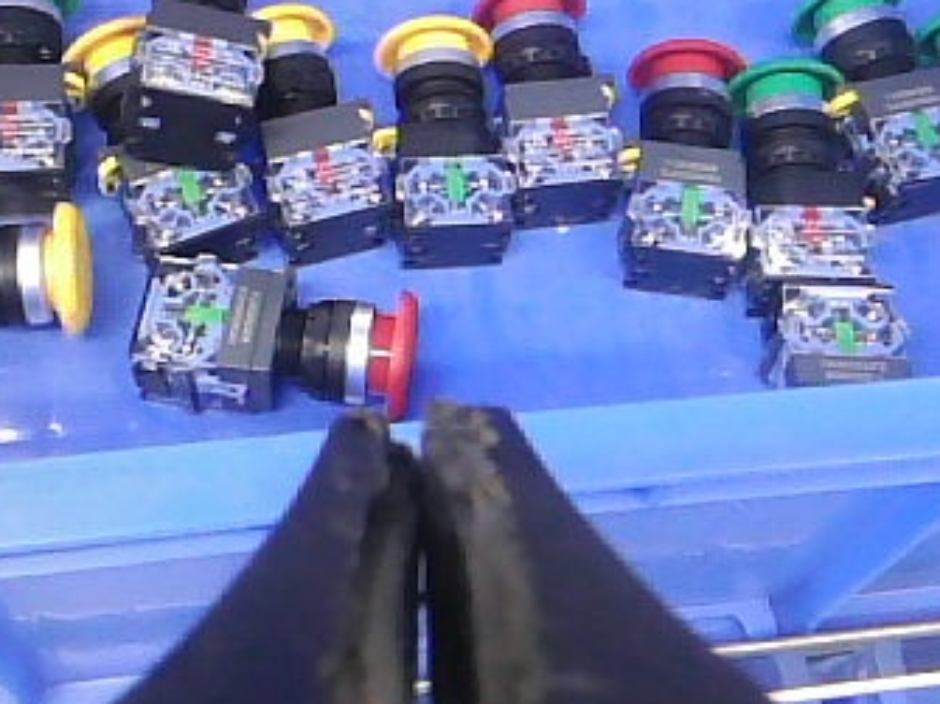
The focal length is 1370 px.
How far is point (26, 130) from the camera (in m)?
0.41
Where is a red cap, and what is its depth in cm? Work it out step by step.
Location: (683, 54)
Edge pixels: (630, 69), (739, 54)
Apparent size = √((739 - 630)² + (69 - 54)²) = 110 px
Real size ≈ 3.4 cm
Depth = focal length · real size / apparent size = 1370 · 3.4 / 110 = 42.3 cm
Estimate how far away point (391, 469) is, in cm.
11.7
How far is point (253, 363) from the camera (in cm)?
37.4
